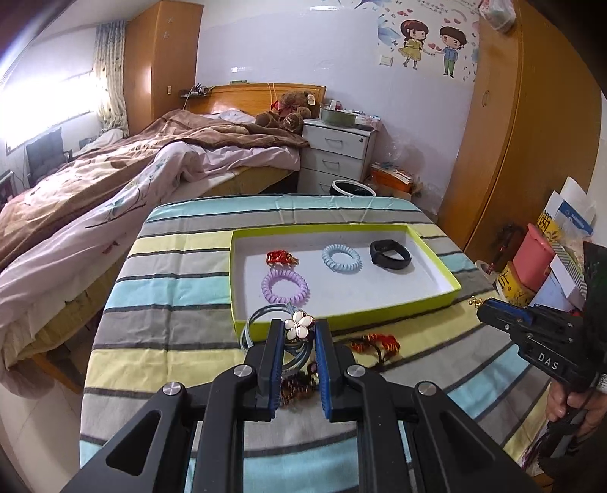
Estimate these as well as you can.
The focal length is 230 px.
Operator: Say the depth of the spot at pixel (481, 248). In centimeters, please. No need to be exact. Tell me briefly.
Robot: Looks like 85 cm.
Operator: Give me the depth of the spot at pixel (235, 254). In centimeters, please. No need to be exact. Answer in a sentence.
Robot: The spot at pixel (235, 254) sits about 29 cm away.
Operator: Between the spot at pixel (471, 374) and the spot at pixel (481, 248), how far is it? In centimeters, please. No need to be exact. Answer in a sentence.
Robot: That's roughly 94 cm.
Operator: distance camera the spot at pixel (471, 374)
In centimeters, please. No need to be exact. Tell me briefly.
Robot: Roughly 19 cm from the viewpoint.
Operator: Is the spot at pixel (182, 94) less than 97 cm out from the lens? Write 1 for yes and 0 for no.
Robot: 0
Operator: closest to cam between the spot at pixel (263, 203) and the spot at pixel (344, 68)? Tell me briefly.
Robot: the spot at pixel (263, 203)
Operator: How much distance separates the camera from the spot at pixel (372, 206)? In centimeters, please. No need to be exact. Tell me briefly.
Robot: 47 cm.
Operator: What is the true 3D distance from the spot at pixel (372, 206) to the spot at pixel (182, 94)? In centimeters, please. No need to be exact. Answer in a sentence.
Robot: That's roughly 237 cm.
